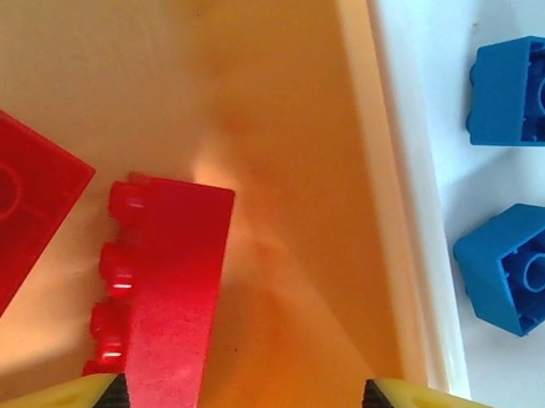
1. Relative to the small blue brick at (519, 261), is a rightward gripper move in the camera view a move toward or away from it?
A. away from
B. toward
B
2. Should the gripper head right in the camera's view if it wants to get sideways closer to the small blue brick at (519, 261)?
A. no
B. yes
B
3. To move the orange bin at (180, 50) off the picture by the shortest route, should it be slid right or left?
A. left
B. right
A
